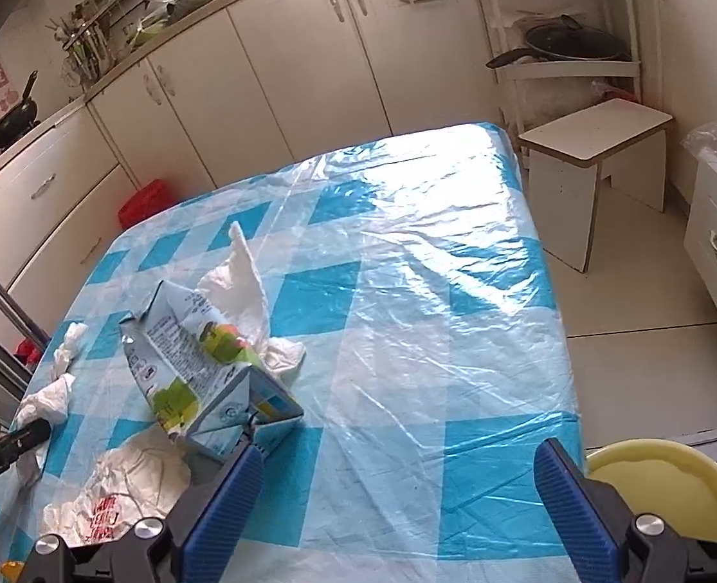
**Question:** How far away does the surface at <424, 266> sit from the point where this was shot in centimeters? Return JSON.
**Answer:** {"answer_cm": 22.3}

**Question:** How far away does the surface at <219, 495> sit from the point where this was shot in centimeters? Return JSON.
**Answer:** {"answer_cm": 8.5}

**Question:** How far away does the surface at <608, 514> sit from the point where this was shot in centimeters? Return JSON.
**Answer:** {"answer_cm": 6.5}

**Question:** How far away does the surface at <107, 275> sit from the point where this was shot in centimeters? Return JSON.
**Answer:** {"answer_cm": 41.3}

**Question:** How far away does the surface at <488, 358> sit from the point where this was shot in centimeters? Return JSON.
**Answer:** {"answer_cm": 16.4}

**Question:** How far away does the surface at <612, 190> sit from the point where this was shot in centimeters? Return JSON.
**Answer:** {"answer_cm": 87.4}

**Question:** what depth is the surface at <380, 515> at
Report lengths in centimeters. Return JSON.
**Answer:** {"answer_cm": 13.0}

